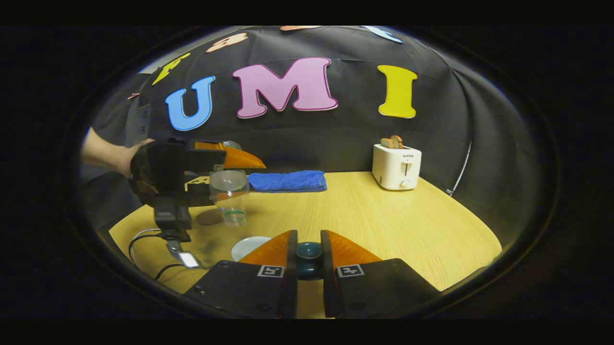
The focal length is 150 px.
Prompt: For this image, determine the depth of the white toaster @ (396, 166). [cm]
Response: It's roughly 37.6 centimetres from the lens.

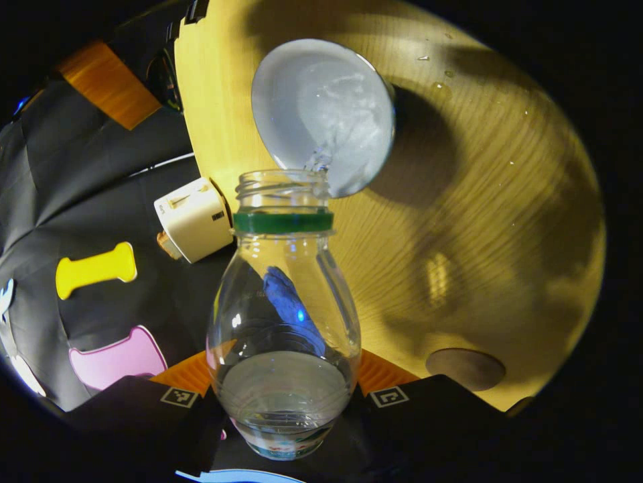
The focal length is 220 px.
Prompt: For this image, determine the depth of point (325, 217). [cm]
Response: It's roughly 8.4 centimetres from the lens.

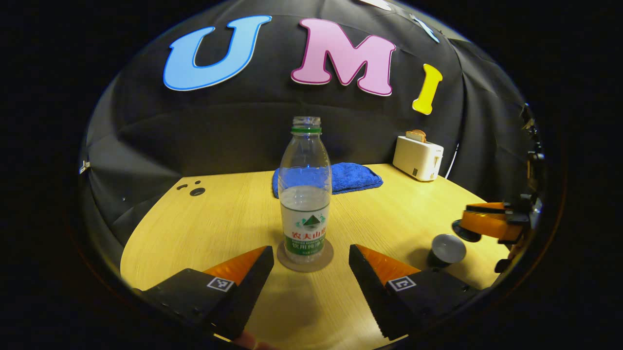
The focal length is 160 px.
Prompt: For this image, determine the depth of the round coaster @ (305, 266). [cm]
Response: It's roughly 20.2 centimetres from the lens.

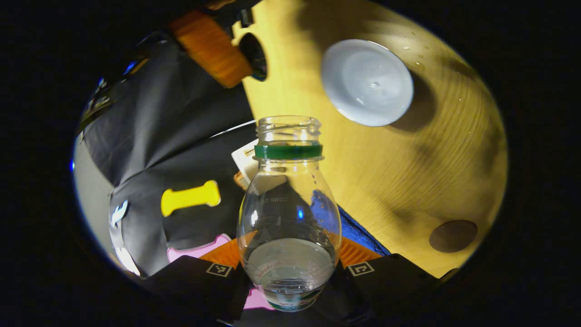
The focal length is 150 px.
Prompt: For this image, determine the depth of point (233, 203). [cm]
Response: It's roughly 53.6 centimetres from the lens.

